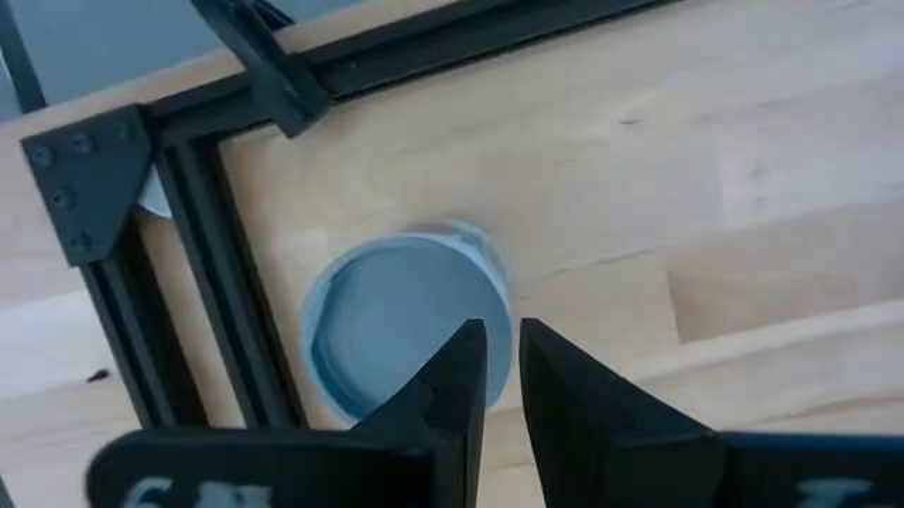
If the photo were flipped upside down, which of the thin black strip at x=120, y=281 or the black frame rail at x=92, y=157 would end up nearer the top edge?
The thin black strip.
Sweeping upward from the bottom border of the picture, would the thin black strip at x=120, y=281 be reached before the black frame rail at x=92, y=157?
Yes.
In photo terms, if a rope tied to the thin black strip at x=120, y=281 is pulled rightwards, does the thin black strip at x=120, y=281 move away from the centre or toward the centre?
Toward the centre.
